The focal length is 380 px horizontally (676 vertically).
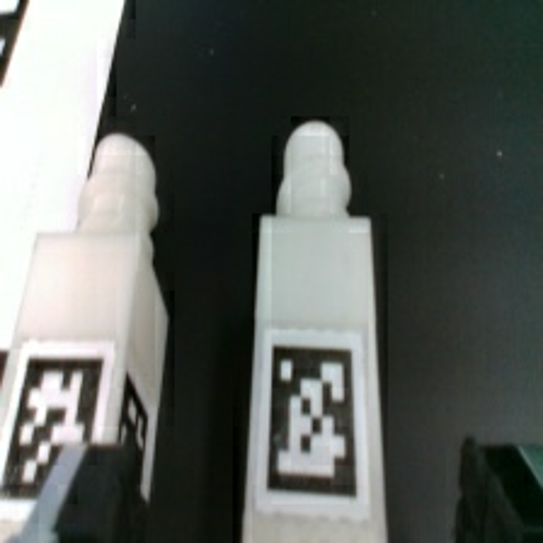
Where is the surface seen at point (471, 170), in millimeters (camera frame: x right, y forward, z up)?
(73, 144, 20)

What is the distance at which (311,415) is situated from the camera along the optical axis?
0.281ft

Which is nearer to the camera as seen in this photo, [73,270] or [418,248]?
[73,270]

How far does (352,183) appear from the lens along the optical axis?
0.474 ft

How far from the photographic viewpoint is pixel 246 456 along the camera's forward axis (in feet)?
0.379

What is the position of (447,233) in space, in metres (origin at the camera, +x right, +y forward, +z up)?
(0.061, 0.136, 0.007)

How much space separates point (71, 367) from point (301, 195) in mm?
65

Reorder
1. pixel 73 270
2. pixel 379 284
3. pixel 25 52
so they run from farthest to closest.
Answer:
pixel 25 52 → pixel 379 284 → pixel 73 270

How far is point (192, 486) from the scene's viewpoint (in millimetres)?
114

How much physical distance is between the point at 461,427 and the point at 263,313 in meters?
0.066

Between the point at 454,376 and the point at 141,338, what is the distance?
0.095 metres

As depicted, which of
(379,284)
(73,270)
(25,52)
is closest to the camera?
(73,270)

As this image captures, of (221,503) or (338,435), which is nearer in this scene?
(338,435)

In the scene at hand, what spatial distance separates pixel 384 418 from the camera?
0.385ft

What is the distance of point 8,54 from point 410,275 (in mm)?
183

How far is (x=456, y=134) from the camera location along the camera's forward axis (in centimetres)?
14.9

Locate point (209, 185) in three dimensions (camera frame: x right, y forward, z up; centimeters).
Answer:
(-2.5, 14.8, 1.8)

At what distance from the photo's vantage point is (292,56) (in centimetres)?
16.5

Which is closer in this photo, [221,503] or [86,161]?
[221,503]

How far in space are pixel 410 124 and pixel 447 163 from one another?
1.6 cm

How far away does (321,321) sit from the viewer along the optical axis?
0.093 m

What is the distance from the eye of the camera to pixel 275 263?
0.323 ft

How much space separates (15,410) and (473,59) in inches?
6.86
